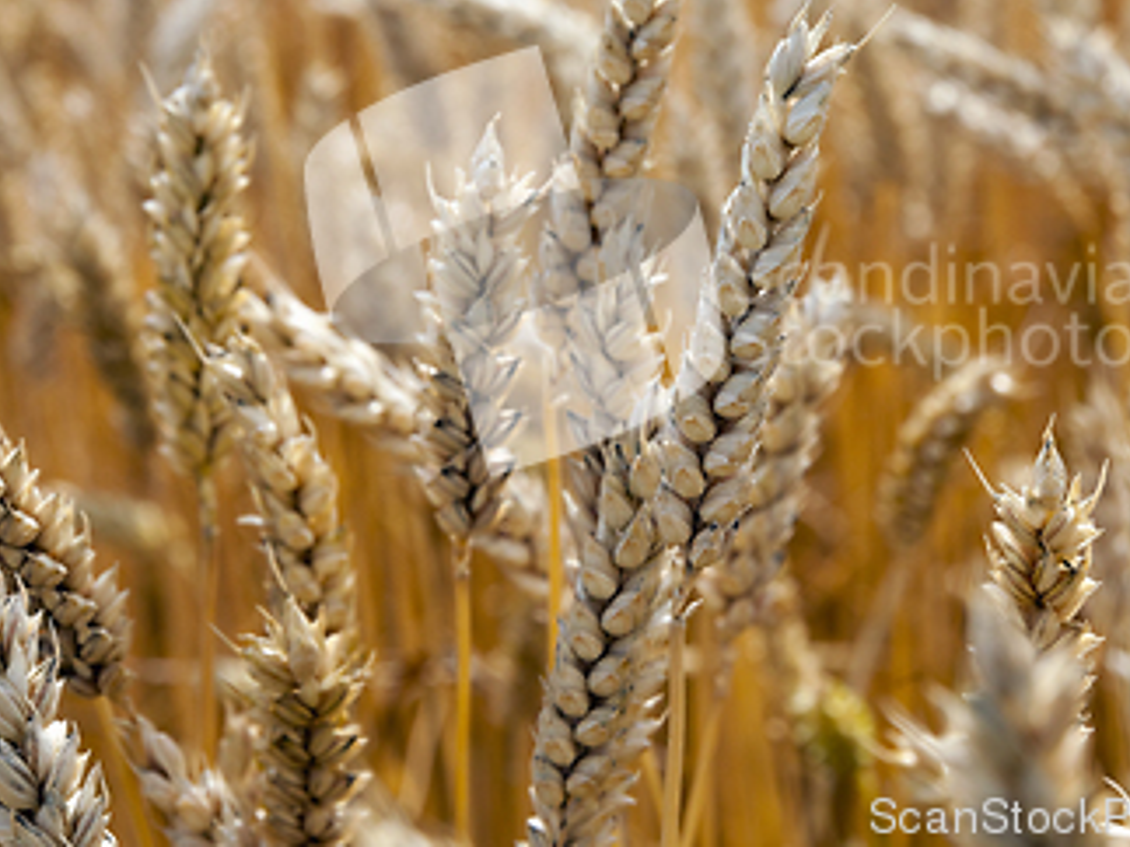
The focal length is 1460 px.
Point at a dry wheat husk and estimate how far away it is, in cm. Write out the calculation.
Position in the image: (750, 299)
Endpoints: (687, 558), (820, 26)
Apparent size = sqrt((820 - 687)^2 + (558 - 26)^2) = 548 px
True size: about 8.4 cm
Distance from the camera = focal length * true size / apparent size = 1460 * 8.4 / 548 = 22.4 cm
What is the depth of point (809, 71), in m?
0.225
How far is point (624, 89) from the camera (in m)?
0.244
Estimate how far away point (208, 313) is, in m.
0.300
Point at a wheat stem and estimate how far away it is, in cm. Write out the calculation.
Position in the image: (463, 684)
Endpoints: (460, 540), (467, 841)
Apparent size = sqrt((467 - 460)^2 + (841 - 540)^2) = 301 px
True size: about 5.6 cm
Distance from the camera = focal length * true size / apparent size = 1460 * 5.6 / 301 = 27.2 cm
